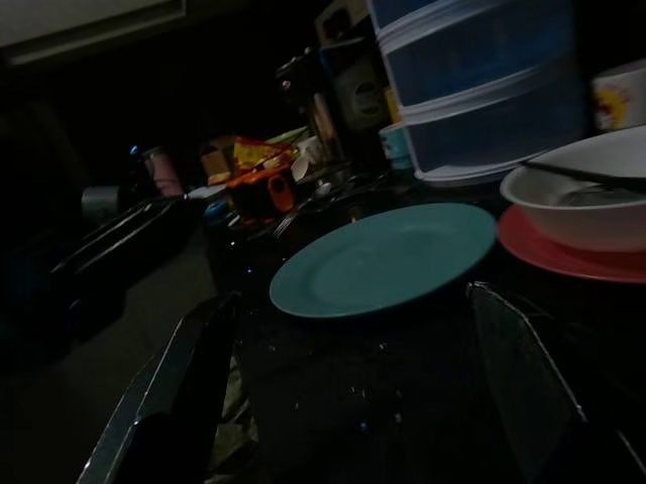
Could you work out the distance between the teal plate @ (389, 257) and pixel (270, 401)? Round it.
19 cm
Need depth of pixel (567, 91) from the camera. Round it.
50 cm
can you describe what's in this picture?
a dim view past two gripper fingers of a dark counter with a teal plate, a white bowl on a red plate, stacked plastic drawers and some clutter at the back.
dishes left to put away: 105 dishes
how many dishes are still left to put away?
105 dishes
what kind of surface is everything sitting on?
it's all on a dark, shiny countertop in a dimly lit room.
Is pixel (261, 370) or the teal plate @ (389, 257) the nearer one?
pixel (261, 370)
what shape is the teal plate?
round and fairly flat
